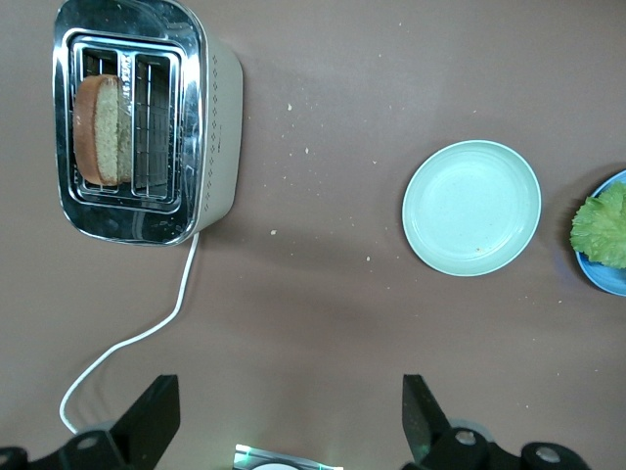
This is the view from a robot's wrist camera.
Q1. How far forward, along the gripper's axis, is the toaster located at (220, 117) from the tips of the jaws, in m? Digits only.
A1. 0.280

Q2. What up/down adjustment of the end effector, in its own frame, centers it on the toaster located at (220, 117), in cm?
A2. 17.7 up

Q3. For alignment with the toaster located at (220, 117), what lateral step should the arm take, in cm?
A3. 9.8 left

